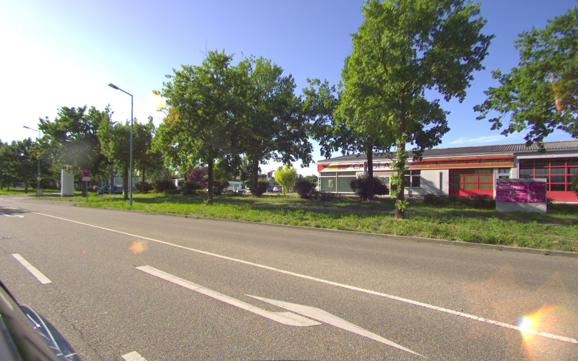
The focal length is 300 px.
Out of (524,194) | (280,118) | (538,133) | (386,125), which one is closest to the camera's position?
(386,125)

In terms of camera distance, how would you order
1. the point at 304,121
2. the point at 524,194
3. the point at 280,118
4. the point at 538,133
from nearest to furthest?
1. the point at 524,194
2. the point at 538,133
3. the point at 280,118
4. the point at 304,121

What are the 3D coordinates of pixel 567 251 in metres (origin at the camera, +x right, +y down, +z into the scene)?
(6.96, 1.71, 7.38)

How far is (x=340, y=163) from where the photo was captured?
3496cm

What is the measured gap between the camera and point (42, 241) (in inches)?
328

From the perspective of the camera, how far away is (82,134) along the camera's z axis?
34.9 metres

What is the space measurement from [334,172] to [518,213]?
72.2ft

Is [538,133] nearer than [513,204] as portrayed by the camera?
No

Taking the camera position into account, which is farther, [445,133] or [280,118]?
[280,118]

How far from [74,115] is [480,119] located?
3943cm

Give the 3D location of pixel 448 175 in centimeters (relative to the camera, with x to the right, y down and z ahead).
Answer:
(1546, -37, 2828)

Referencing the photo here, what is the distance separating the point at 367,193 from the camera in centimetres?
2227

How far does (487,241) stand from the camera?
844 centimetres

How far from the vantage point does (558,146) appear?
80.1ft

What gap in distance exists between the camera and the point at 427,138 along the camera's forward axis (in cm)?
1892

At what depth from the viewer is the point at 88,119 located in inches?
1410

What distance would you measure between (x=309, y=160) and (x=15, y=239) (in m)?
23.7

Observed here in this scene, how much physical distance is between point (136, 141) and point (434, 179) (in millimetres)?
28144

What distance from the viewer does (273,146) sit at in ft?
85.7

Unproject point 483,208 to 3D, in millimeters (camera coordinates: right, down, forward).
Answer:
(11347, 1612, 17111)

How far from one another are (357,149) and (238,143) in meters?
8.59

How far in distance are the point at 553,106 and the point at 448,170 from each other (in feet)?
39.4
